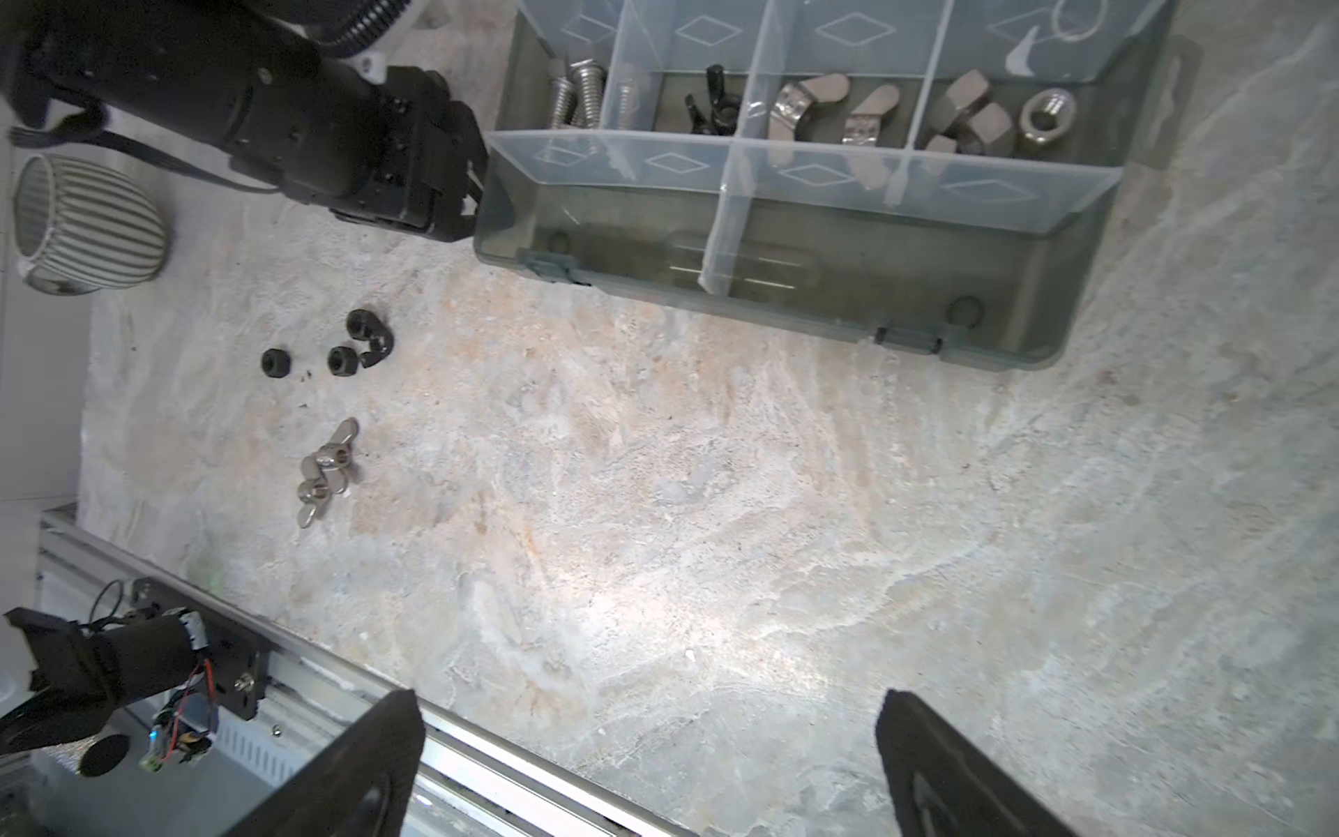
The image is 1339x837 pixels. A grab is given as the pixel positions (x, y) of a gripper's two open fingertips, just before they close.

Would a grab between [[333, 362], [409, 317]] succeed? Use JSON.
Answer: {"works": false, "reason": "slips"}

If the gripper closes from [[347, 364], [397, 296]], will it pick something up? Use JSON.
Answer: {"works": false, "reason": "blocked"}

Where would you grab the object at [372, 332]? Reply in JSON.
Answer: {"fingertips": [[354, 290], [393, 385]]}

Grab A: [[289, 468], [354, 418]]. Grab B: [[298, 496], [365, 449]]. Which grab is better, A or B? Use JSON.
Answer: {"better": "B", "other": "slips"}

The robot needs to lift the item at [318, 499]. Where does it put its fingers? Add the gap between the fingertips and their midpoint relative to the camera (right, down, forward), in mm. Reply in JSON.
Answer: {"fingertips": [[307, 447], [332, 514]], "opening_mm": 60, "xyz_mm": [-275, 23, 394]}

